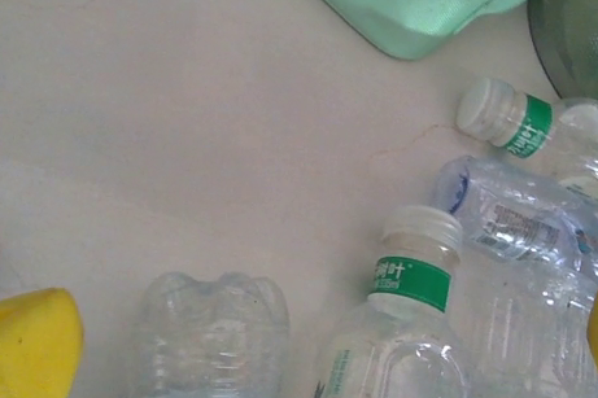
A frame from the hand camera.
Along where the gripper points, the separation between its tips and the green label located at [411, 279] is 4.4 inches.
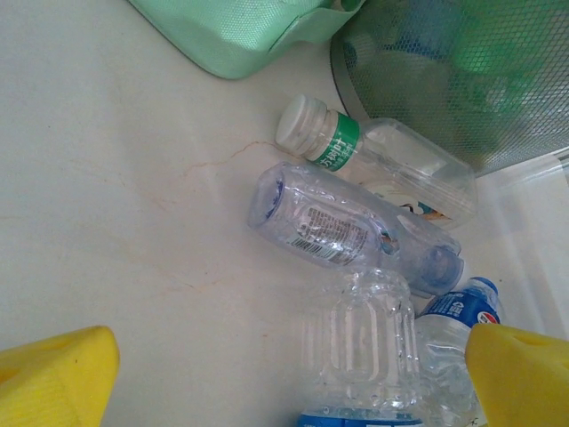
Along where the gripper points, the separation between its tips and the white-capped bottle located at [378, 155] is 6.6 inches.
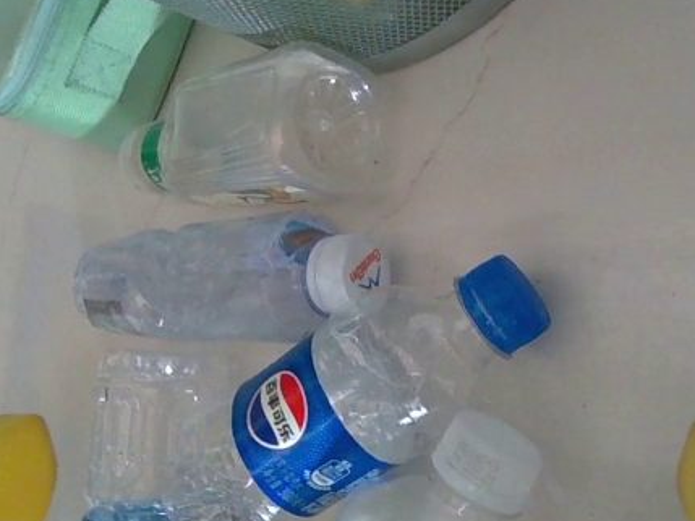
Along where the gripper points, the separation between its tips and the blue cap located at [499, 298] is 4.0 inches.
